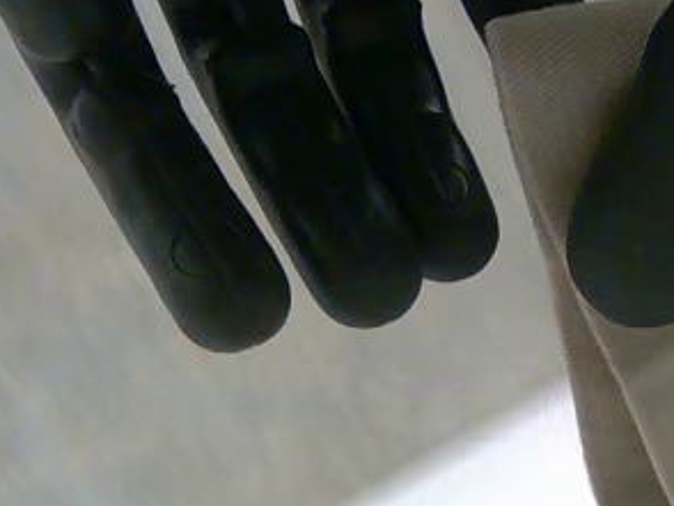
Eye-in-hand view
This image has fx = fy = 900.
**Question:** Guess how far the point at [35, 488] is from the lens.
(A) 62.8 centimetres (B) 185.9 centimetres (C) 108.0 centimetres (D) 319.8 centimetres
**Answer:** (A)

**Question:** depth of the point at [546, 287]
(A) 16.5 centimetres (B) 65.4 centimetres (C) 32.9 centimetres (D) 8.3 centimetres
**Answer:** (B)

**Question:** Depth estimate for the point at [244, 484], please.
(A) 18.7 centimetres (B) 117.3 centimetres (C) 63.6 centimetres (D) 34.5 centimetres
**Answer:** (C)

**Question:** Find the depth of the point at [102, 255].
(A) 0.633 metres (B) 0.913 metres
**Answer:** (A)

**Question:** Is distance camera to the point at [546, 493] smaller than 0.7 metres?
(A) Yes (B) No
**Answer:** (A)

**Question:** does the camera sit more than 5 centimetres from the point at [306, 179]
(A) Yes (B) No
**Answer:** (A)

